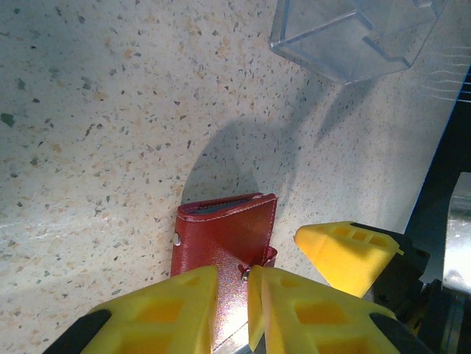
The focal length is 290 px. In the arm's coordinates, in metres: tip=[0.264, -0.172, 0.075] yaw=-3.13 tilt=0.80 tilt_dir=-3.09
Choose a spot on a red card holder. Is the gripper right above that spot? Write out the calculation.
Red card holder: pixel (224, 232)
Where the gripper would land: (139, 206)
Offset right in the image ≈ 0.039 m
Offset up in the image ≈ -0.026 m
Image right, in the arm's axes = (cos(yaw), sin(yaw)) = (cos(-3.13), sin(-3.13)) = (-1.000, -0.012)
Image up, in the arm's axes = (-sin(yaw), cos(yaw)) = (0.012, -1.000)
Move = offset right × image right + offset up × image up = 0.039 × (-1.000, -0.012) + (-0.026) × (0.012, -1.000) = (-0.039, 0.026) m
New position = tip + move = (0.264, -0.172) + (-0.039, 0.026) = (0.225, -0.146) m
Distance to move = √((-0.039)² + 0.026²) = 0.047 m
Lined up (within 0.02 m)? 0.047 ≥ 0.02, so no
